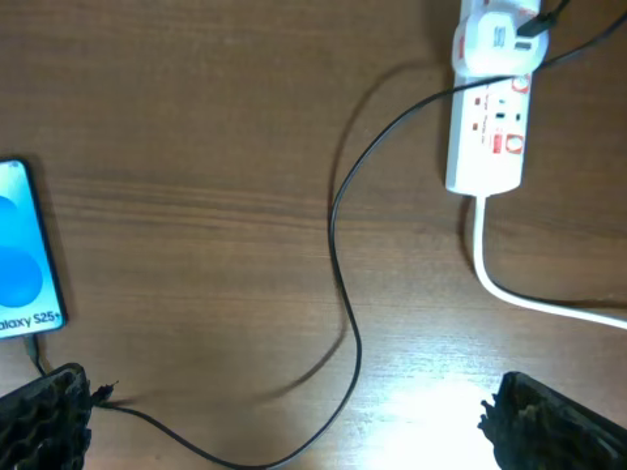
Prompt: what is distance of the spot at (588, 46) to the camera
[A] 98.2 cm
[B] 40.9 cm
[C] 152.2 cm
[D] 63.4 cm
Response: B

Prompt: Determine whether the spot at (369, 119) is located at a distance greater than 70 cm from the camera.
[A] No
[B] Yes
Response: A

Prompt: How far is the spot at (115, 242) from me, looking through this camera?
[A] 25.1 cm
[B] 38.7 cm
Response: B

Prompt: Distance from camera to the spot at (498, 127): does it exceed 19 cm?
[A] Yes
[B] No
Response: A

